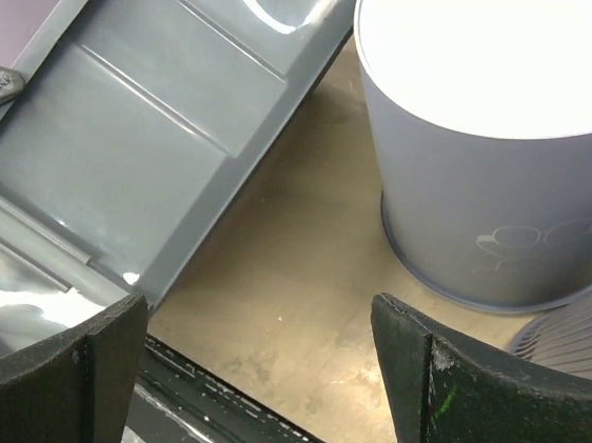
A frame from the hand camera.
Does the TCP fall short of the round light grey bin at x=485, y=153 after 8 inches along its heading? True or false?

False.

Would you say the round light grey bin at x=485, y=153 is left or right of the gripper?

Right.

